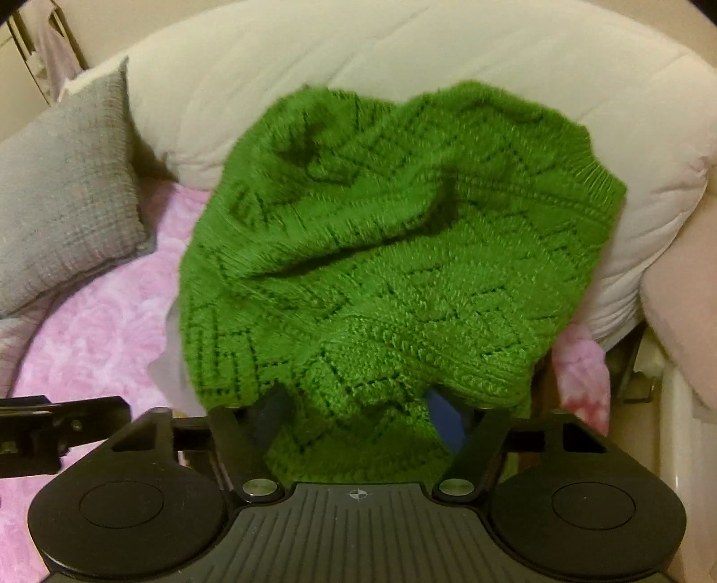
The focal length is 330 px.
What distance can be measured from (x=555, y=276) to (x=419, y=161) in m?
0.115

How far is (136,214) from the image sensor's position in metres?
0.437

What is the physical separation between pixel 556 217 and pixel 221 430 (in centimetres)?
22.2

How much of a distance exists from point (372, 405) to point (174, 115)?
478 mm

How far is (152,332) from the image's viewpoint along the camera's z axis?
14.46 inches

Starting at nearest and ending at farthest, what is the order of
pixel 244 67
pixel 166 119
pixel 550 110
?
pixel 550 110 < pixel 244 67 < pixel 166 119

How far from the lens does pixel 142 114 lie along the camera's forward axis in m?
0.404

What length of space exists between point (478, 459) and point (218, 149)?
427mm

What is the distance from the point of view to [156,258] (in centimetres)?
43.2

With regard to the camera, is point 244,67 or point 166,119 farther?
point 166,119

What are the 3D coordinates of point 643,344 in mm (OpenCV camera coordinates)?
(313, 39, 267)

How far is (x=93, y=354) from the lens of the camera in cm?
37.1

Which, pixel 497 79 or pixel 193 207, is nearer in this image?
pixel 497 79

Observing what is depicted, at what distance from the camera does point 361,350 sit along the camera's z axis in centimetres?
15.3

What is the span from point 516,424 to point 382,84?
0.867ft

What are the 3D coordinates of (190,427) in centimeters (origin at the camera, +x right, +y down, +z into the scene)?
(-4.7, 3.3, 8.0)

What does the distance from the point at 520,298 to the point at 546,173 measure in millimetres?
89

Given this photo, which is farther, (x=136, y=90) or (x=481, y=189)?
(x=136, y=90)

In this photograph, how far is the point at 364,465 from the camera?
13.2 cm

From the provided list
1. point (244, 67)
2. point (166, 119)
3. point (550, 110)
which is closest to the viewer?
point (550, 110)

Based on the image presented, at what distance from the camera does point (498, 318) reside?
0.172m

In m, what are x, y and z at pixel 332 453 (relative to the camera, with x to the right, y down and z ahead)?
(-0.012, 0.062, 0.134)

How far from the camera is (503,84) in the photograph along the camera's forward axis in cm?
18.7
